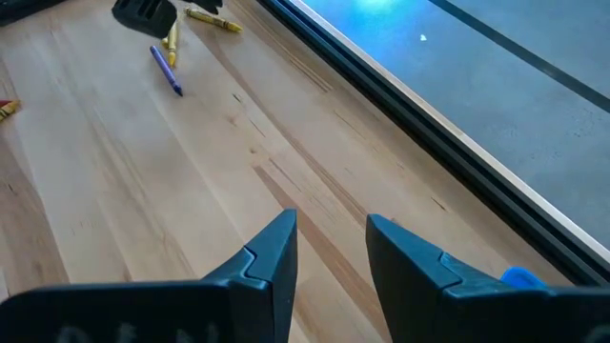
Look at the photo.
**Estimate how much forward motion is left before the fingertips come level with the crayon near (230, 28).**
About 329 millimetres.

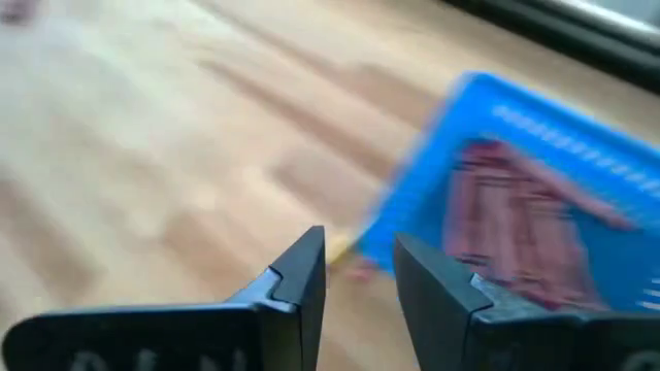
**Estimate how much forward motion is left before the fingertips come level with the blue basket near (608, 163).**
About 62 millimetres.

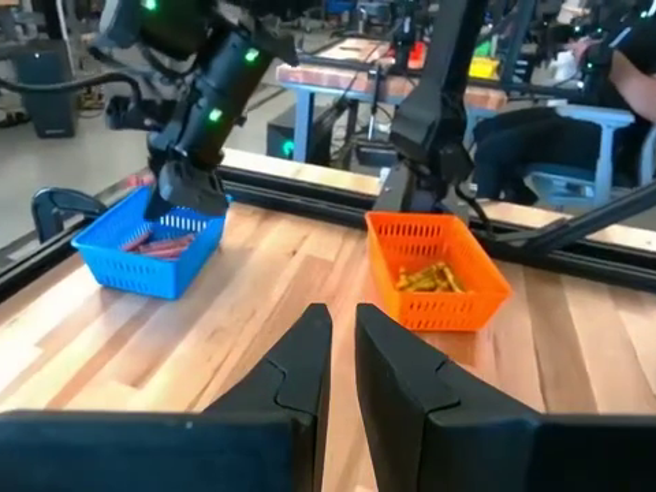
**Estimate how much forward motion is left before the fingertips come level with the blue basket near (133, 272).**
About 296 millimetres.

